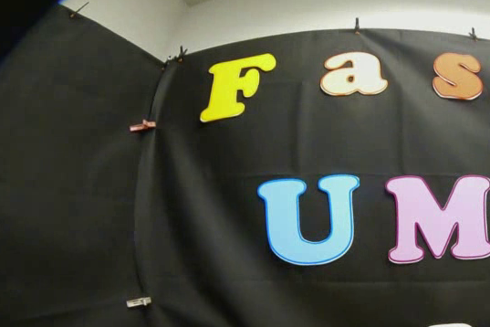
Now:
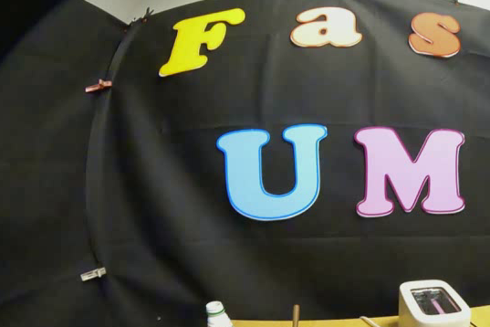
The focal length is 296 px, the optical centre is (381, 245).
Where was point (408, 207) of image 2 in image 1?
[438, 254]
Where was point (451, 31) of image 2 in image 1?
[472, 71]
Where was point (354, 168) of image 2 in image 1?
[386, 217]
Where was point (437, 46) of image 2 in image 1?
[460, 88]
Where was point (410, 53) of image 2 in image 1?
[434, 97]
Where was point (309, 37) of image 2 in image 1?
[338, 85]
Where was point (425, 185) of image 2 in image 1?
[454, 232]
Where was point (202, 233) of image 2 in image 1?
[244, 273]
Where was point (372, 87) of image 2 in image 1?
[400, 135]
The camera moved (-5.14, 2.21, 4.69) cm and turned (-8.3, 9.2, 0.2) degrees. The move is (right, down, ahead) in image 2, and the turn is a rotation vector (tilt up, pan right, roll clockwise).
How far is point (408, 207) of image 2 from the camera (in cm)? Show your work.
Same point in image 1: (438, 254)
Lens distortion: too large to triangulate
Estimated depth ≈ 92.2 cm
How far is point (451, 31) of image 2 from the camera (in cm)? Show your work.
Same point in image 1: (472, 71)
Lens distortion: too large to triangulate
Estimated depth ≈ 79.5 cm
